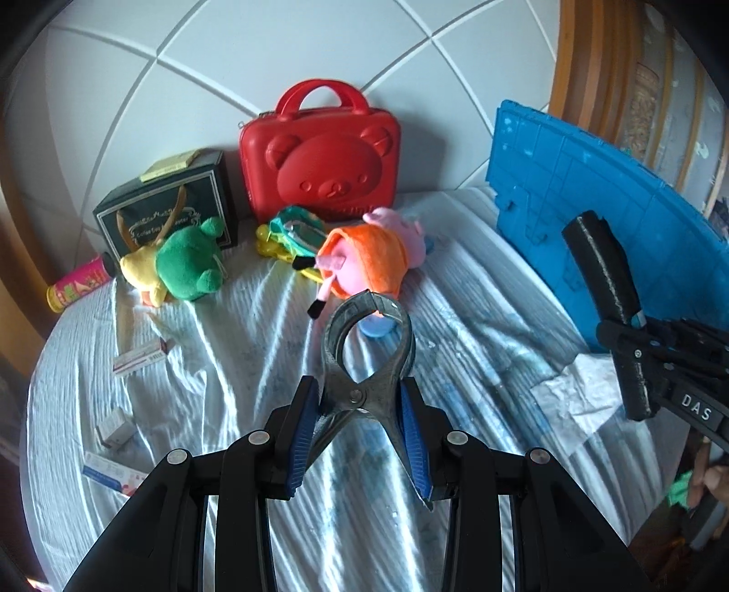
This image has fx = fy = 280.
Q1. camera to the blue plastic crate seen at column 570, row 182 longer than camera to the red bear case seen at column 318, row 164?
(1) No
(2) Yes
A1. (1) No

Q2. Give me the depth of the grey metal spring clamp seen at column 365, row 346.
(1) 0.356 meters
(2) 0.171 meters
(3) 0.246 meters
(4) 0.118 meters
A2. (1) 0.356 meters

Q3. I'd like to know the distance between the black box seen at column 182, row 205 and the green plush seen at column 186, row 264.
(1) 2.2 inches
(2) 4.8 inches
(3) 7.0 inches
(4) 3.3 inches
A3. (2) 4.8 inches

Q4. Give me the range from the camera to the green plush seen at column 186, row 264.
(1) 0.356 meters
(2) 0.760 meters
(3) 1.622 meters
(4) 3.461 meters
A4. (1) 0.356 meters

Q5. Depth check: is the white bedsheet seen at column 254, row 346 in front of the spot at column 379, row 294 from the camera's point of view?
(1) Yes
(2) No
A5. (2) No

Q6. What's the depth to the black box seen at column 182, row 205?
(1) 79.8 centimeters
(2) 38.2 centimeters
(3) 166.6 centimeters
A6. (2) 38.2 centimeters

